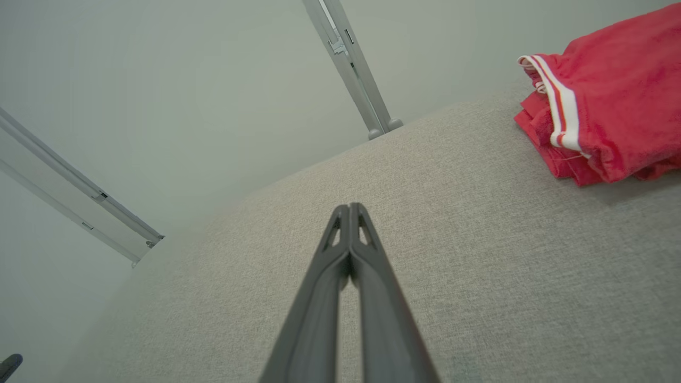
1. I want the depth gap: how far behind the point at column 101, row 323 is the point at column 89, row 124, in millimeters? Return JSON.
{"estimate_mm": 268}
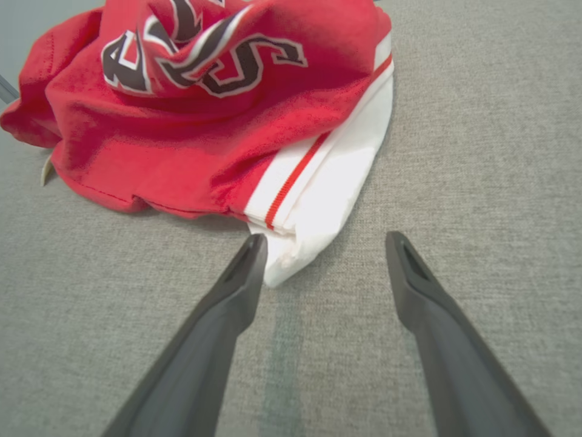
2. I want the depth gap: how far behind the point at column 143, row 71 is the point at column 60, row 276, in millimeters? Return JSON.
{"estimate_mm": 41}
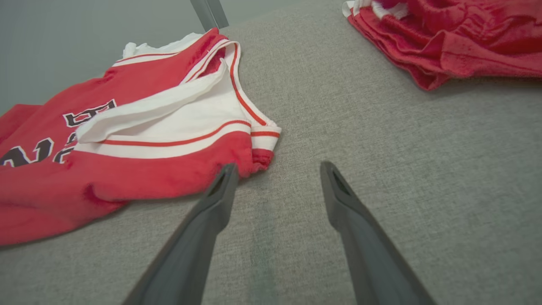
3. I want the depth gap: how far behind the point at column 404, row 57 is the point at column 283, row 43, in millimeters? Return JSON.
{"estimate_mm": 71}
